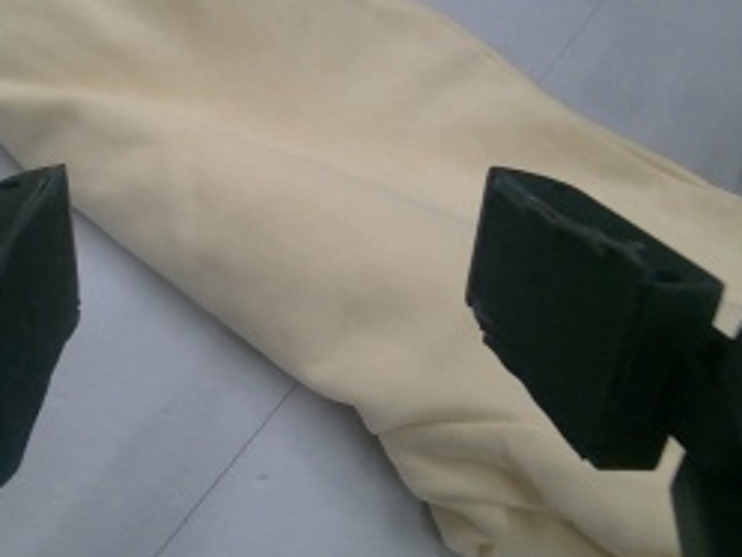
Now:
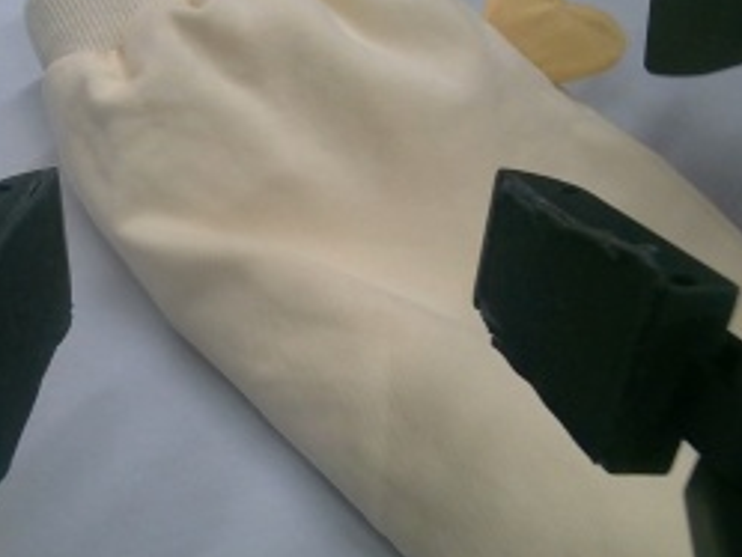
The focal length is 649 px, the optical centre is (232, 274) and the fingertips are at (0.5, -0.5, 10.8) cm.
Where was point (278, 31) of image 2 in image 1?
out of view
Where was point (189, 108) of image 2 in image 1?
out of view
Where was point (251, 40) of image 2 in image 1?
out of view
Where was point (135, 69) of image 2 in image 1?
out of view
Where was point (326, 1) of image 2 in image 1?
out of view
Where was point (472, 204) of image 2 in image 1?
[277, 61]
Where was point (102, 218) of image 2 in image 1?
out of view
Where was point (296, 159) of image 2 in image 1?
[117, 28]
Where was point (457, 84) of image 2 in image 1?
out of view
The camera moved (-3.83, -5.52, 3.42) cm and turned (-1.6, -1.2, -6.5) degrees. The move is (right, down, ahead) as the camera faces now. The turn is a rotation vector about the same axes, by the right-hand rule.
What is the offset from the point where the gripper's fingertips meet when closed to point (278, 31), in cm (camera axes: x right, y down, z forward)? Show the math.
Match in image 1: out of view, so can't triangulate
Estimated depth ≈ 15.5 cm
Right of the camera = (x − centre x) × depth / focal length = (278 − 232) × 15.5 / 649 = 1.1 cm
Down from the camera = (y − centre y) × depth / focal length = (31 − 274) × 15.5 / 649 = -5.8 cm
From the fingertips = (right, down, depth) − fingertips = (1.1, -5.8, 15.5) − (0.5, -0.5, 10.8) = (0.6, -5.3, 4.7) cm
Is that point where the fingertips would close? no
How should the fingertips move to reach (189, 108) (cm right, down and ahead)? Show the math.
Match in image 1: out of view, so can't triangulate
Estimated depth ≈ 15.0 cm
Right of the camera = (x − centre x) × depth / focal length = (189 − 232) × 15.0 / 649 = -1.0 cm
Down from the camera = (y − centre y) × depth / focal length = (108 − 274) × 15.0 / 649 = -3.8 cm
From the fingertips = (right, down, depth) − fingertips = (-1.0, -3.8, 15.0) − (0.5, -0.5, 10.8) = (-1.5, -3.3, 4.2) cm
Is that point where the fingertips would close? no
